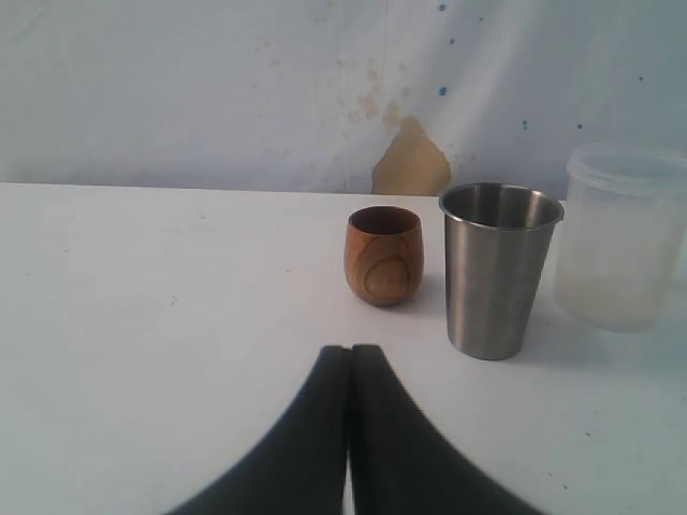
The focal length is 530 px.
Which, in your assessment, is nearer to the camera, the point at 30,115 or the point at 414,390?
the point at 414,390

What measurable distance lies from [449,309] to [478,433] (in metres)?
0.107

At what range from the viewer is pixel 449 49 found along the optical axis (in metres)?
0.689

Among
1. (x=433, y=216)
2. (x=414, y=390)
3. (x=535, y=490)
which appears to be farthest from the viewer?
(x=433, y=216)

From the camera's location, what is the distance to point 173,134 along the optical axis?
0.786 meters

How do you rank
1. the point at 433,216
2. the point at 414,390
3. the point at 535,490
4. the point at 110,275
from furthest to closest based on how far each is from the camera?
the point at 433,216 → the point at 110,275 → the point at 414,390 → the point at 535,490

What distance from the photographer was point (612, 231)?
0.428 meters

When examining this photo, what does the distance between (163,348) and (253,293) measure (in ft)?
0.343

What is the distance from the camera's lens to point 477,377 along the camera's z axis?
0.408 metres

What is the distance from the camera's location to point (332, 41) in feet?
2.297

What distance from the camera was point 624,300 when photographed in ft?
1.478

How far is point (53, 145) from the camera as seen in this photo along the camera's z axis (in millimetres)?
818

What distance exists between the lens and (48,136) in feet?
2.665

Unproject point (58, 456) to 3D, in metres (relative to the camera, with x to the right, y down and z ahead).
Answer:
(-0.183, 0.144, 0.345)

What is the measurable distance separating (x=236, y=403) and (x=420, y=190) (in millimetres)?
477

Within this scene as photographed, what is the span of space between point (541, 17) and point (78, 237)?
62.6 cm

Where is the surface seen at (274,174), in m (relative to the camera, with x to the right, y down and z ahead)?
(-0.102, -0.090, 0.795)

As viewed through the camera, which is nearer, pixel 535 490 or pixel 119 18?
pixel 535 490

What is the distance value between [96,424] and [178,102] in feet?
1.676

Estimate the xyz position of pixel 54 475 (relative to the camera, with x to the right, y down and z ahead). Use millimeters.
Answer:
(-179, 150, 331)

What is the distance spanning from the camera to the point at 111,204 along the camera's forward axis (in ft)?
2.425

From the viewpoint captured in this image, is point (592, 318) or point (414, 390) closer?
point (414, 390)

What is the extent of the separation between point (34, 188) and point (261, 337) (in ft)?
1.800
